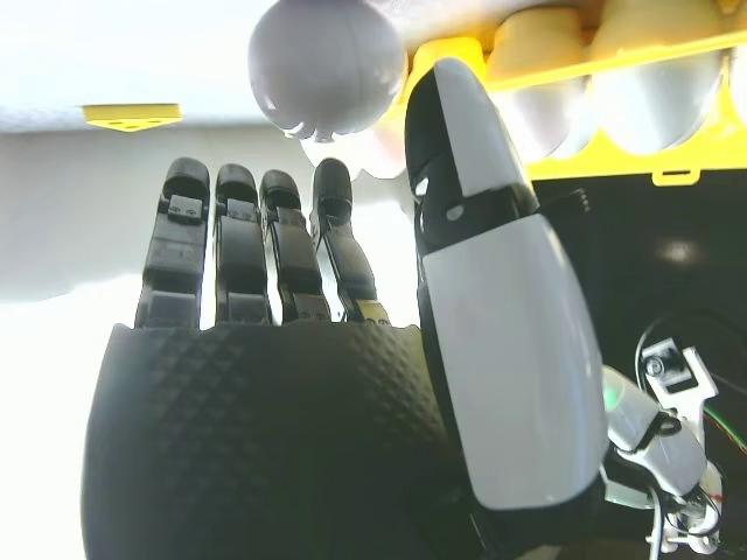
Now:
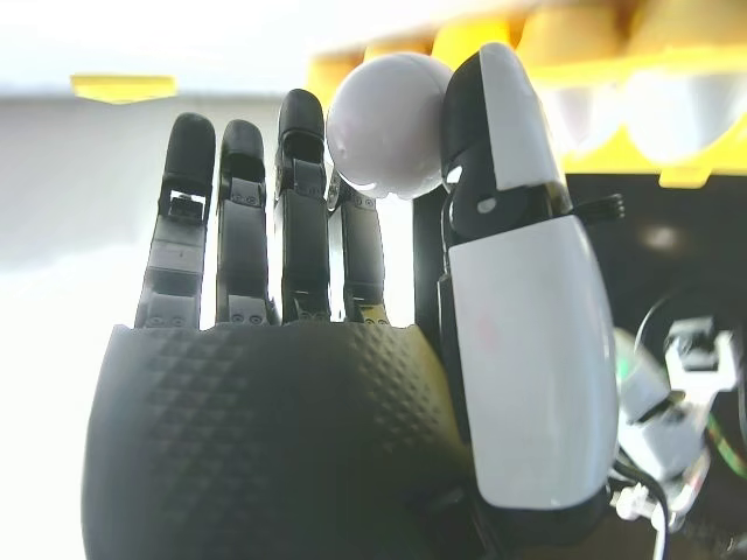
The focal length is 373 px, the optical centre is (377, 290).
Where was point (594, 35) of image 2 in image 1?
[560, 44]
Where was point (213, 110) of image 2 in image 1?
[218, 140]
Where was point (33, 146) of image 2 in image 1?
[52, 177]
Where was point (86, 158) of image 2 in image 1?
[101, 186]
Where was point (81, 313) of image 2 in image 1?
[96, 332]
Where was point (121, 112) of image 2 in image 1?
[133, 143]
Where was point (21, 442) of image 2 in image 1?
[39, 458]
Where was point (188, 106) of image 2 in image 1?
[195, 136]
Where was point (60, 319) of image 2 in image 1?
[76, 338]
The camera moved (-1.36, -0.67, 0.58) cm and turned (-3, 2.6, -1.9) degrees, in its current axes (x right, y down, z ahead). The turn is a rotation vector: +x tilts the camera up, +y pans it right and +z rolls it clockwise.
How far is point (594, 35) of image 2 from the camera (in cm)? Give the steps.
In image 1: (560, 44)
Lens distortion: too large to triangulate
Depth ≈ 14.3 cm
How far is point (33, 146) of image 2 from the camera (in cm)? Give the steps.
In image 1: (52, 177)
Lens distortion: too large to triangulate
Depth ≈ 26.1 cm
